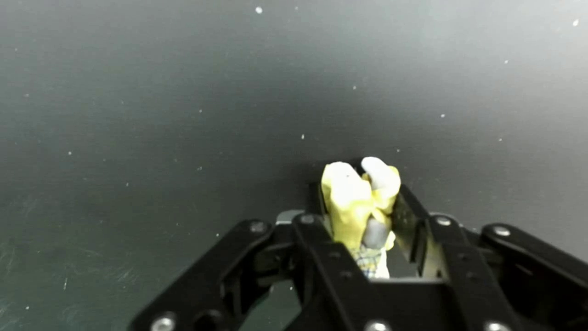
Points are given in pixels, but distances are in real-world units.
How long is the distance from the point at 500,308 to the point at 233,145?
0.13 meters

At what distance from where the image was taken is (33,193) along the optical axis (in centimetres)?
16.8

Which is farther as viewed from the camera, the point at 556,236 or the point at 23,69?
the point at 556,236

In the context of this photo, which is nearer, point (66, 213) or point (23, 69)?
point (23, 69)

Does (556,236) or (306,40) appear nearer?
(306,40)

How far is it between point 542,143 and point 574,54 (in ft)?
0.15

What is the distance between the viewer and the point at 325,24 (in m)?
0.15

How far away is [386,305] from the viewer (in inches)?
2.99

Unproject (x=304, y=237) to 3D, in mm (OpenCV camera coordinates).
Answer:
(3, 24, 114)

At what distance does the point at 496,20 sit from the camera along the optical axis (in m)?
0.15

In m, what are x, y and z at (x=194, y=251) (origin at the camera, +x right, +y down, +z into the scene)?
(-0.056, 0.047, 0.188)

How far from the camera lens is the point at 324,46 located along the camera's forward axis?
151 millimetres

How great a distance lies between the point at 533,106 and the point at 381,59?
0.08 metres

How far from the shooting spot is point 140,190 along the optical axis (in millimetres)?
172

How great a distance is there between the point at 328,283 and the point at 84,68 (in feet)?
0.46

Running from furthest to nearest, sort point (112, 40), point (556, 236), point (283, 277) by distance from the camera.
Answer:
point (556, 236), point (112, 40), point (283, 277)

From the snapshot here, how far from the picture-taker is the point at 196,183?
173 mm

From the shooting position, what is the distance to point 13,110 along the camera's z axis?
0.500ft

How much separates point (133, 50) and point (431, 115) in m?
0.14

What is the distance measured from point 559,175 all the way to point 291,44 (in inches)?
6.40

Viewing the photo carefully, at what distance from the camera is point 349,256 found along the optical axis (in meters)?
0.10

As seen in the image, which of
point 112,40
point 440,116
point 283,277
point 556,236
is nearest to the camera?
point 283,277

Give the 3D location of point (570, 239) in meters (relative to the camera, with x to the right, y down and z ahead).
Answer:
(0.166, 0.044, 0.204)
